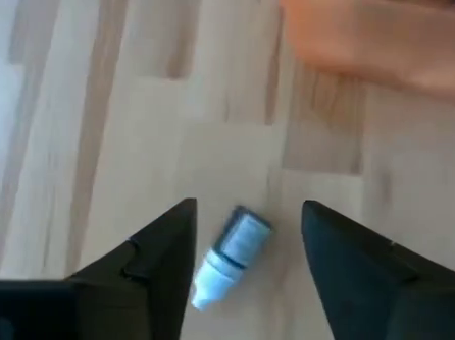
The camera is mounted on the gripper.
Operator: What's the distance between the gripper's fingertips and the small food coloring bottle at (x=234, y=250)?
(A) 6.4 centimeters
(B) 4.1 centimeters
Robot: B
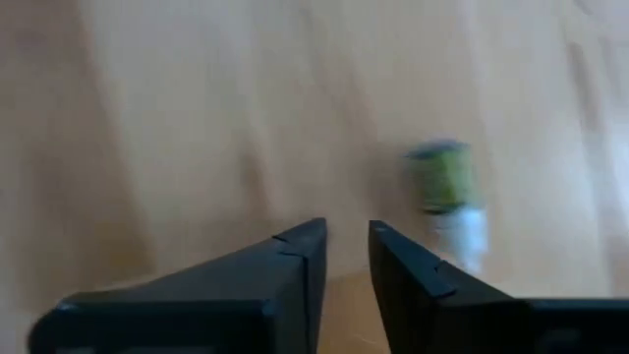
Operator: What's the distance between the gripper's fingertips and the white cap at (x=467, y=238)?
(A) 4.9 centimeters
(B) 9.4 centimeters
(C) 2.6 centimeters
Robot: A
